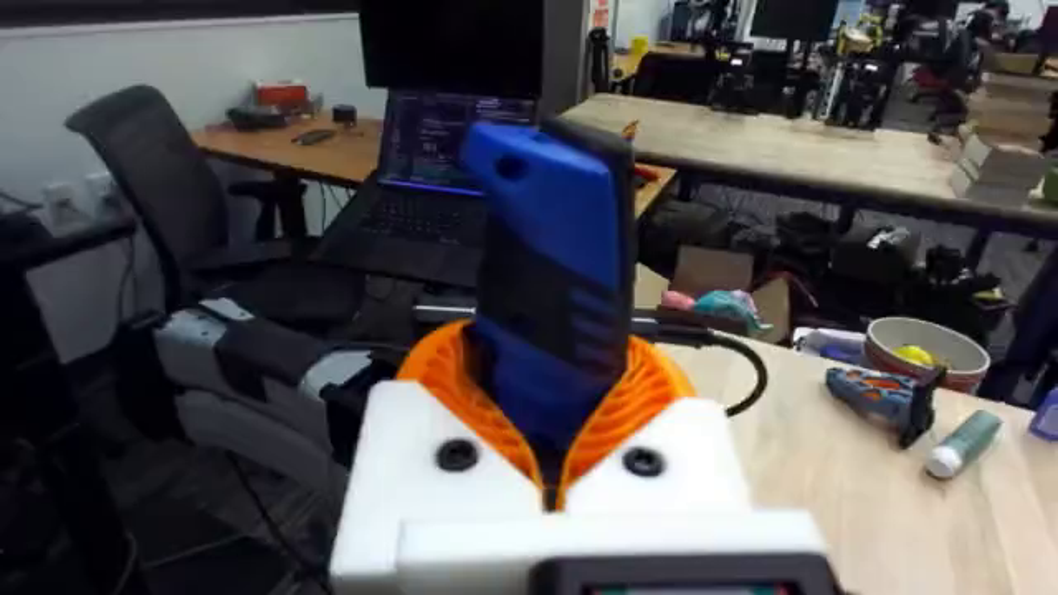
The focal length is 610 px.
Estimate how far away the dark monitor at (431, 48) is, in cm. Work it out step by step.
Physical span ≈ 59.4 cm
Endpoints: (364, 48), (543, 48)
Apparent span = 543 − 364 = 179 px
Distance = focal length × physical span / apparent span = 610 × 59.4 / 179 = 202.4 cm
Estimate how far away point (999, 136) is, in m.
2.081
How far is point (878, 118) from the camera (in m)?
2.653
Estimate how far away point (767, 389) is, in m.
0.760
